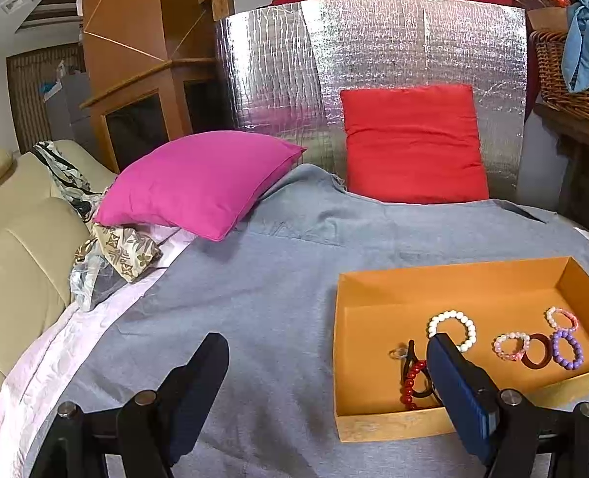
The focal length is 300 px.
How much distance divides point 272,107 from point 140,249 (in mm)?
630

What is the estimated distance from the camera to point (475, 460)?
0.182 meters

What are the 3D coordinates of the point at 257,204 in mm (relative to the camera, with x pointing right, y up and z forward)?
(-77, 71, 617)

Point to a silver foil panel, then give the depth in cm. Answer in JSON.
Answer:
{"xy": [375, 70], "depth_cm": 79.6}

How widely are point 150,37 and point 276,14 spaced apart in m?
0.399

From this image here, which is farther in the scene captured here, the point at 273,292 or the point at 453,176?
the point at 453,176

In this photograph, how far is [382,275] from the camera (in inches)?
14.45

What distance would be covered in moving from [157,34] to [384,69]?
0.708 meters

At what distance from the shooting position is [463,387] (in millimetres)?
70

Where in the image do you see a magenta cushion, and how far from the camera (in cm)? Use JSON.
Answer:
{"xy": [199, 182], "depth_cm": 50.4}

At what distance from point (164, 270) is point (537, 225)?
2.733ft

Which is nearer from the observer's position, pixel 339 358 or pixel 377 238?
pixel 339 358

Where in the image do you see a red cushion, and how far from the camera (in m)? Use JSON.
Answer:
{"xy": [416, 143], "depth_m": 0.745}

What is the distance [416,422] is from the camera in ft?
0.668

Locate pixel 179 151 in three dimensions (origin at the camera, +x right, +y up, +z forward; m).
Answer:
(-0.249, 0.188, 0.592)

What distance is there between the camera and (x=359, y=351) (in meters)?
0.333

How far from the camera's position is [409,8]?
25.63 inches

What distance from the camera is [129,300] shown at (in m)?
0.537

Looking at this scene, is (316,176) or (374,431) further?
(316,176)

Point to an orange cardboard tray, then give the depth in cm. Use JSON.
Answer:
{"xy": [365, 425], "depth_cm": 21.0}

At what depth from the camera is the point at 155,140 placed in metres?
0.880
